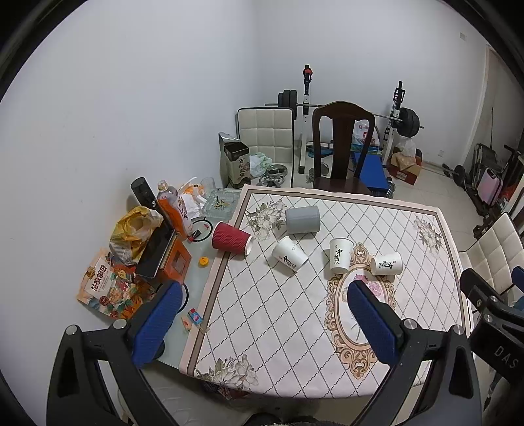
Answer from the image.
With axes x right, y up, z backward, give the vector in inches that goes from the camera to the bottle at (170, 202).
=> (-11.1, 2.4, -22.0)
